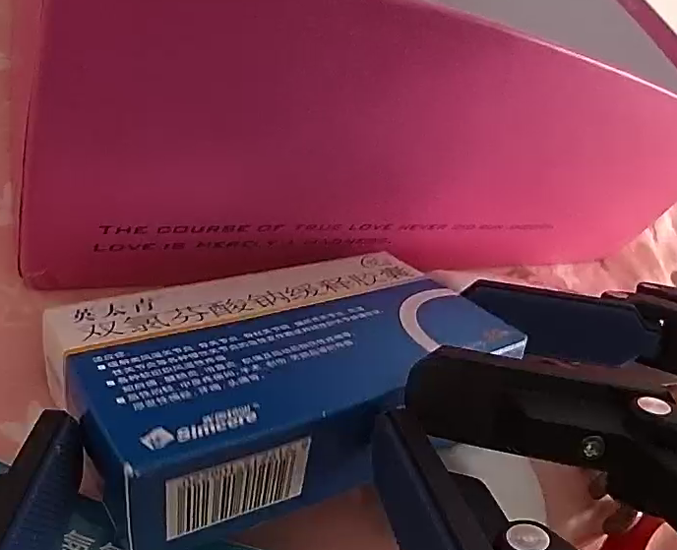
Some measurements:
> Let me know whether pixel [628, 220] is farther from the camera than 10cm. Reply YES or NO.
YES
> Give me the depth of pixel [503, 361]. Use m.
0.115m or so.
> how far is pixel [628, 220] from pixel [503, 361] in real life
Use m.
~0.185m
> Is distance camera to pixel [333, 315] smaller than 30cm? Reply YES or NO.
YES
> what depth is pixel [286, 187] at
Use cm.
15.1cm or so.
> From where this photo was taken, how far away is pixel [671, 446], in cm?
Somewhere near 9.3cm.
